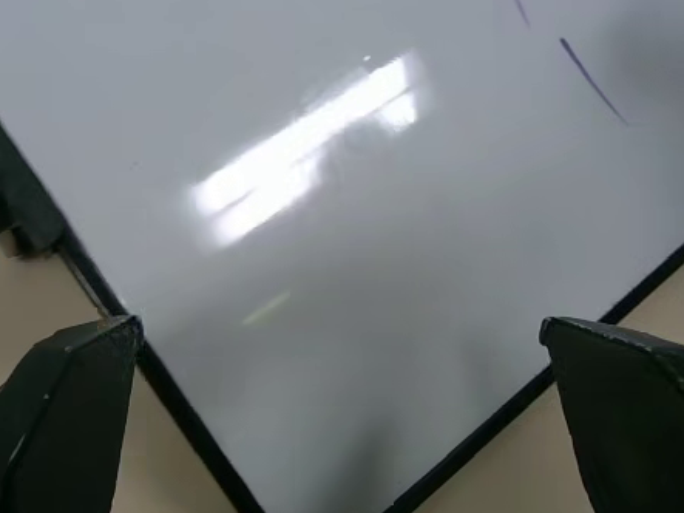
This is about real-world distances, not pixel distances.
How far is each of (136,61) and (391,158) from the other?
0.210 feet

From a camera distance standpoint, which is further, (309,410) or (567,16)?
(567,16)

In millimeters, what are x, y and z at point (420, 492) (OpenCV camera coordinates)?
(18, 55, 141)

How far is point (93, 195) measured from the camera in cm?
12.6

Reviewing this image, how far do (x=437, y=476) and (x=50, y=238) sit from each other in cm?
10.2

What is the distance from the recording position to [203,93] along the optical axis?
0.453ft

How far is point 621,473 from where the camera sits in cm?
8.3

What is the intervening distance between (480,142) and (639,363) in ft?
0.313

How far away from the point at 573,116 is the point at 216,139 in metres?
0.104

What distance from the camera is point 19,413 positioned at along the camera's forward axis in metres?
0.063

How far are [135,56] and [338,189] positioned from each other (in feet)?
0.180

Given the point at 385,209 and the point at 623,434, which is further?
the point at 385,209

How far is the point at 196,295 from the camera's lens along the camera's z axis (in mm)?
129

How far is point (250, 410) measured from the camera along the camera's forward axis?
0.421 feet

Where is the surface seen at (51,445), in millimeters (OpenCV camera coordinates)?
(-33, 21, 65)

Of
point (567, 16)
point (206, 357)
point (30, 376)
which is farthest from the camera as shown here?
point (567, 16)

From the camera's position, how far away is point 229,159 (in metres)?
0.138

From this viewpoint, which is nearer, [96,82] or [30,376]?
[30,376]

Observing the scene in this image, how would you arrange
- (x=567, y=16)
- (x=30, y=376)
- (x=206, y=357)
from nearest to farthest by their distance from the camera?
(x=30, y=376) < (x=206, y=357) < (x=567, y=16)

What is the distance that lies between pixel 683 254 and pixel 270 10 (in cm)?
13.7

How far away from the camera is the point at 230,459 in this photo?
0.125 meters

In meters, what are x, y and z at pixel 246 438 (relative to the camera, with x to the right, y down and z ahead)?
(-0.020, 0.039, 0.127)

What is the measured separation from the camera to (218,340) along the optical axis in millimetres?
129
